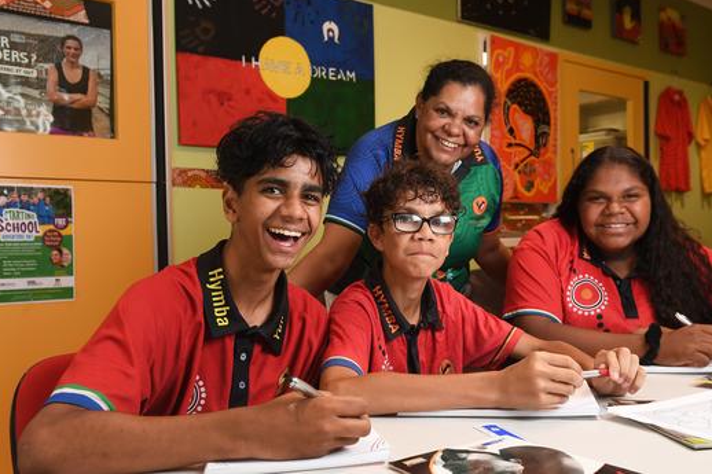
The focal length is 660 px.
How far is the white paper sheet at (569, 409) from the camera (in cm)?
107.2
